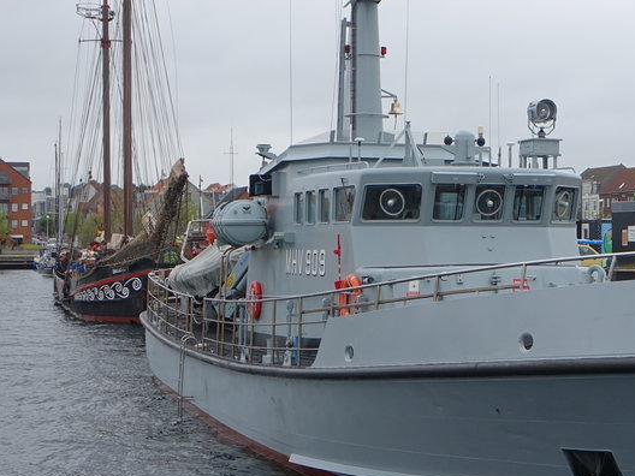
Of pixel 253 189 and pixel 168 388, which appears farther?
pixel 168 388

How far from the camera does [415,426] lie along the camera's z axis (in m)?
10.3

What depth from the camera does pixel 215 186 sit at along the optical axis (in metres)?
72.8

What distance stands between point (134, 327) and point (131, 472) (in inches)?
975

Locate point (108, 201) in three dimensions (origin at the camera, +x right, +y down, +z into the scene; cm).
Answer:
(-1004, -182, 5108)

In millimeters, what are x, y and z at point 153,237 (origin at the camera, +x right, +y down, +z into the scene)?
(-6055, -46, 39113)

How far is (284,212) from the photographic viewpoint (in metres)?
14.5

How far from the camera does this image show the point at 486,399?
9355 millimetres

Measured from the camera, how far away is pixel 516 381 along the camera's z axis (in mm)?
9006

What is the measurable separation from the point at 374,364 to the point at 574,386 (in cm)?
258

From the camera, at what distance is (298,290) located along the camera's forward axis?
45.9ft

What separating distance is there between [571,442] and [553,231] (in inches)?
167

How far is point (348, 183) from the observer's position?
1224cm

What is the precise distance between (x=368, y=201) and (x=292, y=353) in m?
2.15

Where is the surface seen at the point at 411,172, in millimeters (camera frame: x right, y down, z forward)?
(1109, -767, 11927)

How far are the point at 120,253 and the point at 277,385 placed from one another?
28856 mm

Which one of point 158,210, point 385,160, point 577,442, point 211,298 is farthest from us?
point 158,210

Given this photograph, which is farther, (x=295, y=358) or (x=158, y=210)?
(x=158, y=210)

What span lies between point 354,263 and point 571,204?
2.97 meters

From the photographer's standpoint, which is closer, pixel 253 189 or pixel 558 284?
pixel 558 284

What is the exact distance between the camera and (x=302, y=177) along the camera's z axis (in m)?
13.8

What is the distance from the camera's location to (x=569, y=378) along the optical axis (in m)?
8.59

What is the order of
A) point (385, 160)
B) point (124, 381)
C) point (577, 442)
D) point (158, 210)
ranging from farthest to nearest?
point (158, 210), point (124, 381), point (385, 160), point (577, 442)
